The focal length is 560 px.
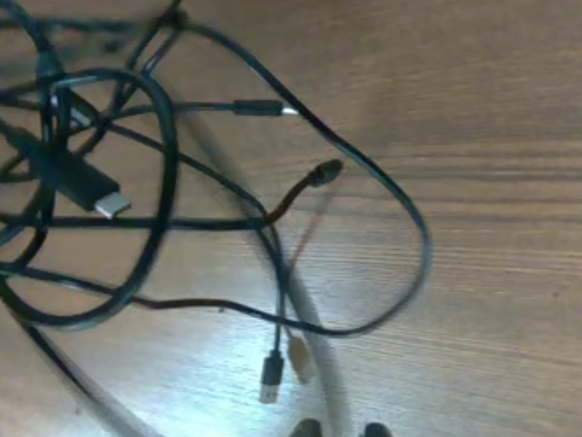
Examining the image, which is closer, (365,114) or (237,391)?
(365,114)

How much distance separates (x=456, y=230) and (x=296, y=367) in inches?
5.94

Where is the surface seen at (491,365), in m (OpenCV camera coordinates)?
(0.103, 0.075, 0.275)

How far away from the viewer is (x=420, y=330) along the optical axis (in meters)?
0.297

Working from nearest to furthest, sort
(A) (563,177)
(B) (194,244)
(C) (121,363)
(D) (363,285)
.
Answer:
(A) (563,177)
(D) (363,285)
(B) (194,244)
(C) (121,363)

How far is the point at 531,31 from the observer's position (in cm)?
23.3

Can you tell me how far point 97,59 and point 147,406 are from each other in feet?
0.927

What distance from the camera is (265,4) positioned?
319mm

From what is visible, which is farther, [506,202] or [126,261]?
[126,261]

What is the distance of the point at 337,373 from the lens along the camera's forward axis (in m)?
0.341

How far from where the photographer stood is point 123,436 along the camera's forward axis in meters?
0.524

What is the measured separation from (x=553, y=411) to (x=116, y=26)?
364mm

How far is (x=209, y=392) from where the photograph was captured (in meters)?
0.427

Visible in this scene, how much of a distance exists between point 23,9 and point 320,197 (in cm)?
30.5

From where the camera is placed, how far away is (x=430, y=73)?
0.265 m

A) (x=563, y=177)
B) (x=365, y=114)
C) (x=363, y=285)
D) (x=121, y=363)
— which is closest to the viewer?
(x=563, y=177)

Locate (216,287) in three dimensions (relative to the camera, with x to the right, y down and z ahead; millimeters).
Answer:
(-50, 49, 396)

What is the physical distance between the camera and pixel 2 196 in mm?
561

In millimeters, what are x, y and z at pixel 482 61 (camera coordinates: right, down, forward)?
(87, -71, 248)

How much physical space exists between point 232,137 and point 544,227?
0.195 meters

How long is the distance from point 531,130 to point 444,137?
1.63 inches

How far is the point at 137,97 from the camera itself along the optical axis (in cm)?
40.1

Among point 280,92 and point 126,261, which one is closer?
point 280,92
